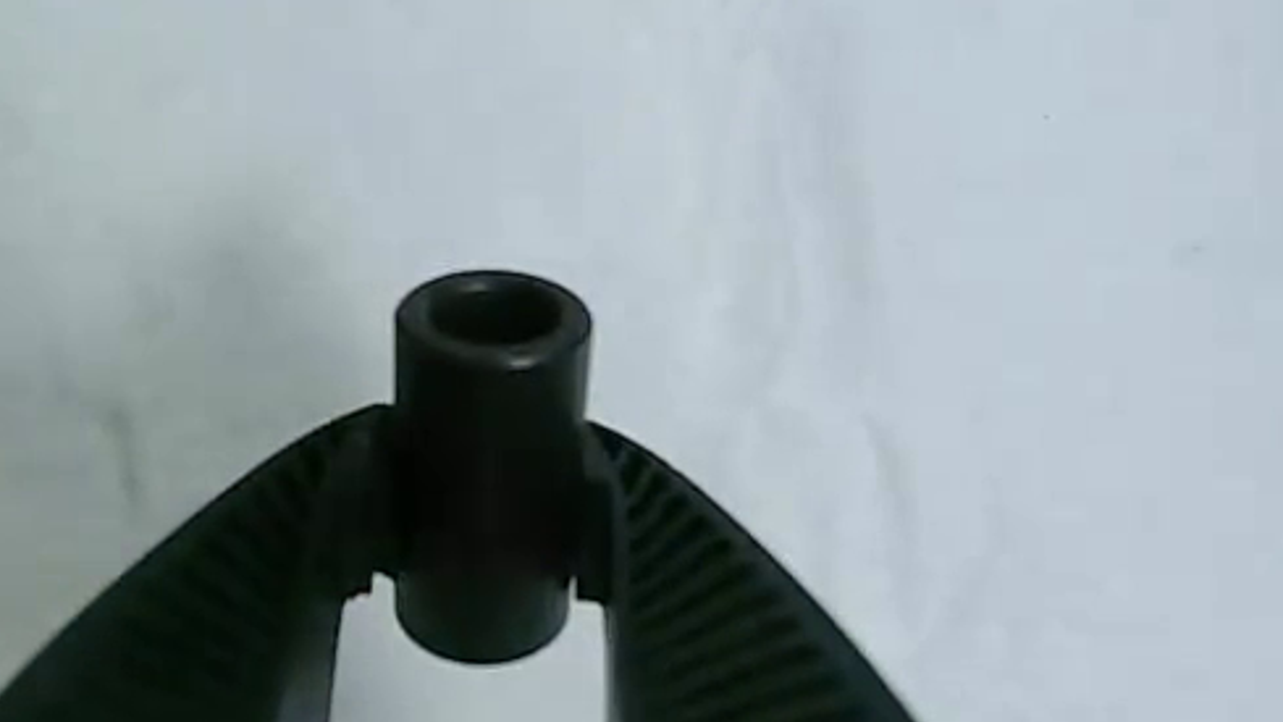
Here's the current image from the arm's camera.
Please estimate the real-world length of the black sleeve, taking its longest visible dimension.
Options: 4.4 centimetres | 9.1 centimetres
4.4 centimetres
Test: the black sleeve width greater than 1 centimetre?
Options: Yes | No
Yes
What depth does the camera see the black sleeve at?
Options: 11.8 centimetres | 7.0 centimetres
11.8 centimetres
